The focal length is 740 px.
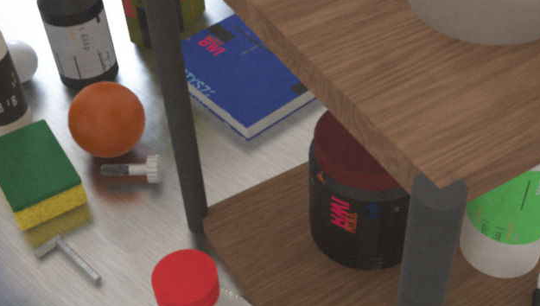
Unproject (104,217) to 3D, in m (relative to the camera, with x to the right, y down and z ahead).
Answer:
(-0.138, 0.053, 0.624)

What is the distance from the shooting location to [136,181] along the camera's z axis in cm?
65.1

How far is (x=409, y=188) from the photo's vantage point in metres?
0.265

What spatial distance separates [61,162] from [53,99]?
125mm

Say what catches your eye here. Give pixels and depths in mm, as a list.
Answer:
- bottle (75,23): 684 mm
- ball (106,119): 626 mm
- hex key (70,256): 589 mm

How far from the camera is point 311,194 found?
1.762ft

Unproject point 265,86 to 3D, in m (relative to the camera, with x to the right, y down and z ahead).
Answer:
(-0.004, -0.064, 0.706)

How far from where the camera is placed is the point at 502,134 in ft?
0.863

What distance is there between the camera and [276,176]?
2.048 feet

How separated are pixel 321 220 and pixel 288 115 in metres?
0.186

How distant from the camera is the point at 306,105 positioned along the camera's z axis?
70.9 centimetres

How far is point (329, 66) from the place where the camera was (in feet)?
0.966

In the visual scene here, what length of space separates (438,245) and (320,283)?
301 mm

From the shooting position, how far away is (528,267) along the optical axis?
53.9 centimetres
